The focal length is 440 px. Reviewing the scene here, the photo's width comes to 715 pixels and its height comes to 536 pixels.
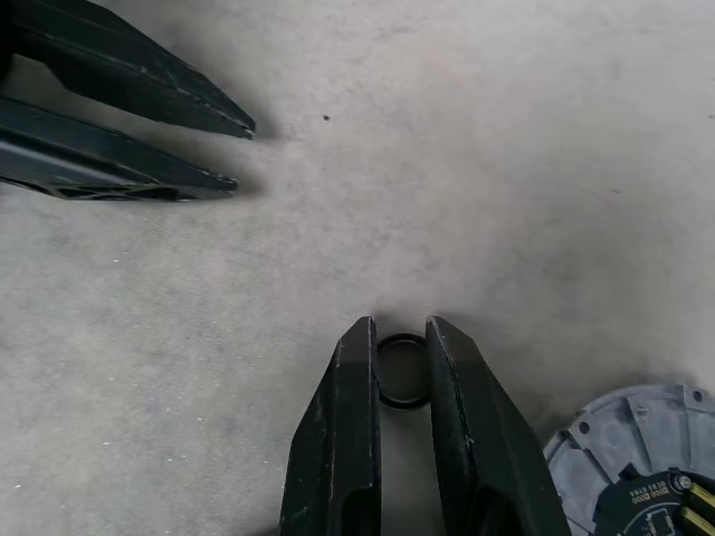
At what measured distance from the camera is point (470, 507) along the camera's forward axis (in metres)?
0.063

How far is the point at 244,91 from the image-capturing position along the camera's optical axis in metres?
0.128

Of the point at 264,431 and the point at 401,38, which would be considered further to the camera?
the point at 401,38

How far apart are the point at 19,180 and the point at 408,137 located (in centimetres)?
9.5

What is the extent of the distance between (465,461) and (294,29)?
0.412 feet

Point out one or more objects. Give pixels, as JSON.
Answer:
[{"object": "small black ring", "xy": [402, 391]}]

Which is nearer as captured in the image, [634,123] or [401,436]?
[401,436]

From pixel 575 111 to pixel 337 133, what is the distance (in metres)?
0.071

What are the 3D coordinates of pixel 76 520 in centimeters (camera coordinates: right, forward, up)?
(-6.6, 10.5, -6.1)

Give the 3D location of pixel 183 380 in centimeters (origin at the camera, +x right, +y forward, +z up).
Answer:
(-4.3, 11.2, -2.9)

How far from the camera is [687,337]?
4.63 inches

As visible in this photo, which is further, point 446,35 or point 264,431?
point 446,35

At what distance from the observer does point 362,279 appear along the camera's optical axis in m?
0.118

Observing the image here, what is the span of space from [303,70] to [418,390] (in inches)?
3.77

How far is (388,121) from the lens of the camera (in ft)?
0.421

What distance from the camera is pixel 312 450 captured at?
66 mm

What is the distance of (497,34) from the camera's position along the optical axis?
0.444 feet

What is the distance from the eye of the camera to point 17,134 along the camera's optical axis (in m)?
0.087
